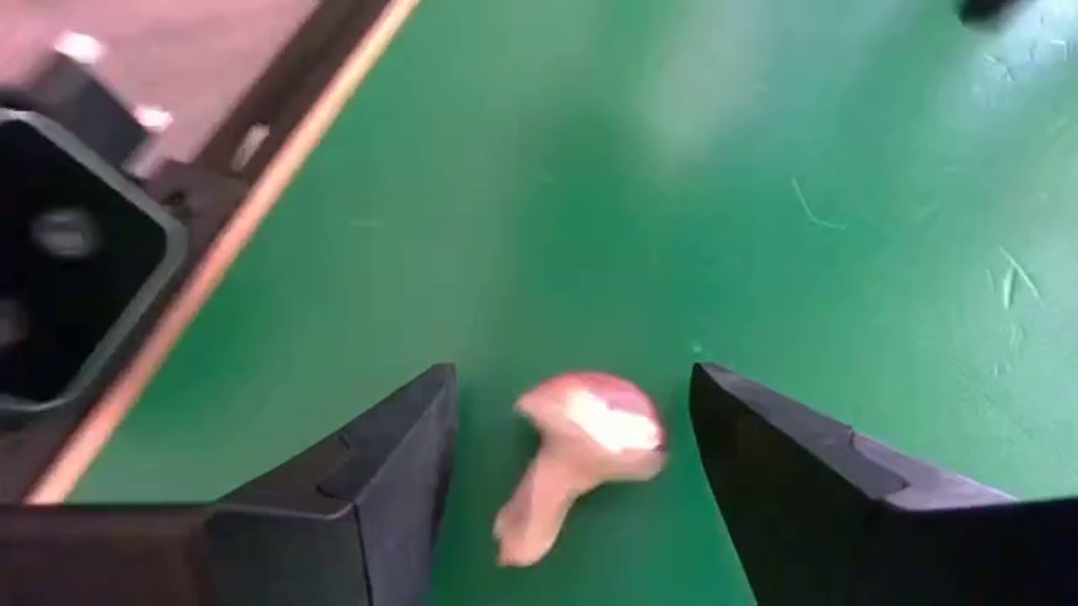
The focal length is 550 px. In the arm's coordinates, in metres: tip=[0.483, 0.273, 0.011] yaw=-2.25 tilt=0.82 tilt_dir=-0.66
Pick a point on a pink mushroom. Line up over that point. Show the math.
Pink mushroom: at (580, 441)
Where the gripper would land: (588, 396)
Gap right in the image ≈ -0.003 m
Gap up in the image ≈ -0.013 m
Image right, in the arm's axes = (cos(yaw), sin(yaw)) = (cos(-2.25), sin(-2.25)) = (-0.628, -0.778)
Image up, in the arm's axes = (-sin(yaw), cos(yaw)) = (0.778, -0.628)
Move = gap right × image right + gap up × image up = -0.003 × (-0.628, -0.778) + (-0.013) × (0.778, -0.628) = (-0.008, 0.010) m
New position = tip + move = (0.483, 0.273) + (-0.008, 0.010) = (0.475, 0.283) m
Distance to move = √((-0.008)² + 0.010²) = 0.013 m
Lined up already (within 0.02 m)? 0.013 < 0.02, so yes
